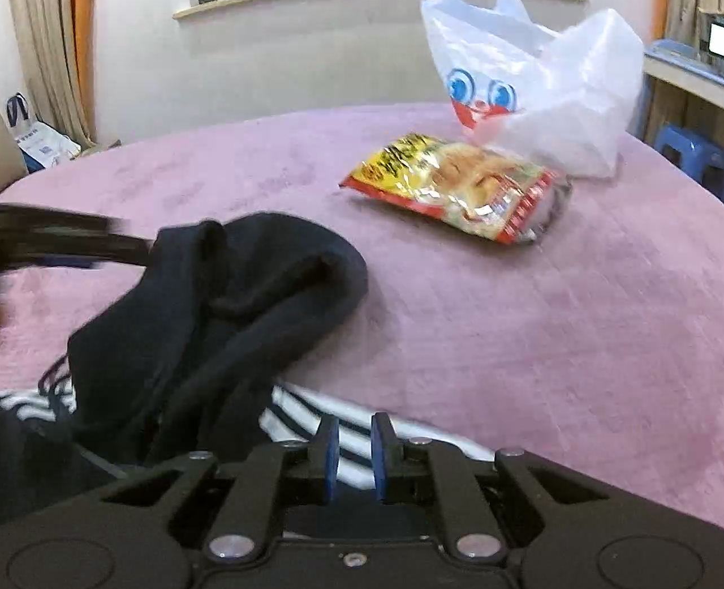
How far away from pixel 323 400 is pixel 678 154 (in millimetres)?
1736

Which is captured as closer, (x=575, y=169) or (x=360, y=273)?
(x=360, y=273)

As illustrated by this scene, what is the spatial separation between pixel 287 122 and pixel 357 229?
1.832 ft

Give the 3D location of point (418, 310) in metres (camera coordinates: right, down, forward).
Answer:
(0.049, 0.014, 0.365)

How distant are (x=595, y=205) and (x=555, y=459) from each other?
1.316 ft

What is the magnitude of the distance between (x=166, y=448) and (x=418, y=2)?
5.430 feet

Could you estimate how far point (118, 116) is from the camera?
1.494 metres

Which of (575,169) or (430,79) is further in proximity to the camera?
(430,79)

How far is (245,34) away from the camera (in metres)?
1.360

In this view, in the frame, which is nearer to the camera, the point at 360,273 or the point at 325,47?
the point at 360,273

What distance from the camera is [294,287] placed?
34.1 cm

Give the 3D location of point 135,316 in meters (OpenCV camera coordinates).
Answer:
(-0.201, 0.017, 0.335)

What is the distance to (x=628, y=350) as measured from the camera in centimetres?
30.5

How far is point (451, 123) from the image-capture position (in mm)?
808

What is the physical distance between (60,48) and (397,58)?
139.4 cm

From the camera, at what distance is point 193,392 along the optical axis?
26.7 cm

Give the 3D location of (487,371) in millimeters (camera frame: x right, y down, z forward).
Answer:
(95, 57, 303)

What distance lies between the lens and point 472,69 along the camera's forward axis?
2.107 feet

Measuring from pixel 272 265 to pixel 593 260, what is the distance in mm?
333

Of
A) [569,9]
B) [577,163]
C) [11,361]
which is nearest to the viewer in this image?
[11,361]

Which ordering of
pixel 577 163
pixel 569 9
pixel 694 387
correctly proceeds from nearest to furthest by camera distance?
pixel 694 387 → pixel 577 163 → pixel 569 9

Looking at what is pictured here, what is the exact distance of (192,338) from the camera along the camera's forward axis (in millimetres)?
317

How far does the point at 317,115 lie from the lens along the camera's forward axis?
0.929 meters
